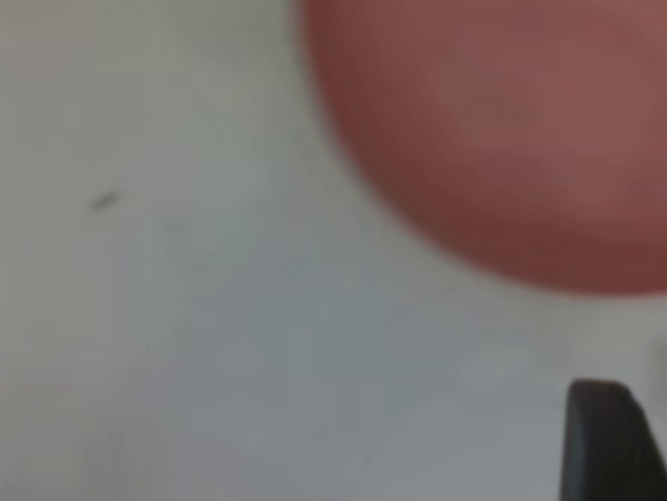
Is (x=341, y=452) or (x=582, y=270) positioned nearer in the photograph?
(x=582, y=270)

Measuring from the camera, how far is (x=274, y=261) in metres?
0.32

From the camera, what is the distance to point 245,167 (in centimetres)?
32.4

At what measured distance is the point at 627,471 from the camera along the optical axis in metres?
0.10

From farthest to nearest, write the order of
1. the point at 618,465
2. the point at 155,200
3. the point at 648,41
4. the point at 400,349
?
the point at 155,200, the point at 400,349, the point at 648,41, the point at 618,465

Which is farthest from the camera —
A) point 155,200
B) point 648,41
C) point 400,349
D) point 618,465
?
point 155,200

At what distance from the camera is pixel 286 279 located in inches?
12.50

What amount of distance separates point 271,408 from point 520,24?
0.503 ft

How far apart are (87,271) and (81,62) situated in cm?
7.9

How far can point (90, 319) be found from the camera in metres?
0.35

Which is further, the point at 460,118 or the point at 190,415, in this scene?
the point at 190,415

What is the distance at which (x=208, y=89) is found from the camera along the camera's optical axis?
1.082ft

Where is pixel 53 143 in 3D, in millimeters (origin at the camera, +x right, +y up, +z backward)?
(-107, 41, -357)

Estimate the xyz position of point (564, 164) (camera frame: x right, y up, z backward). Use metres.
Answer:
(0.070, 0.026, -0.275)

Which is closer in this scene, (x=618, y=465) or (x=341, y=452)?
(x=618, y=465)

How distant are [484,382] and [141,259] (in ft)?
0.44

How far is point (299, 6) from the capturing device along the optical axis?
0.31 meters

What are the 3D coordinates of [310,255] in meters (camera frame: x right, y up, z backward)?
(-0.008, -0.002, -0.314)

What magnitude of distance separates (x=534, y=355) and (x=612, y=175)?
6.0 cm

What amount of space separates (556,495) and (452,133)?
0.12 metres

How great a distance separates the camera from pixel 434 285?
0.29 meters

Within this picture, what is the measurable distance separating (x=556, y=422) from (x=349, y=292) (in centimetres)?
7.9

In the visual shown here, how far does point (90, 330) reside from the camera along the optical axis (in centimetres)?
35.1
